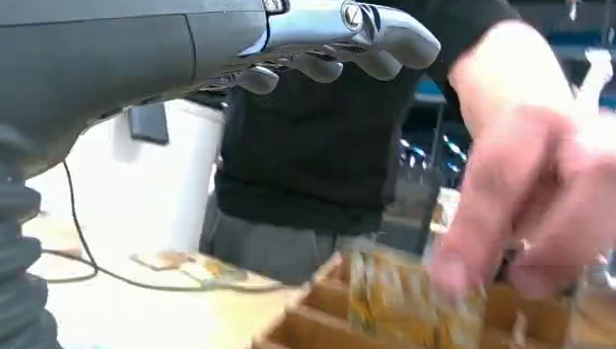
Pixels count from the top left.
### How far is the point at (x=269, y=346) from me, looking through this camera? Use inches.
6.8

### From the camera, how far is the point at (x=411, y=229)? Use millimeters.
1284

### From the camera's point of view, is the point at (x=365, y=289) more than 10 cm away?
Yes

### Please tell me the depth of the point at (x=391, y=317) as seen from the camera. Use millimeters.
176

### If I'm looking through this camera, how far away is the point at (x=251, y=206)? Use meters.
0.725

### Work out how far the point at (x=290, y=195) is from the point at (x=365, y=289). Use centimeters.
52.4

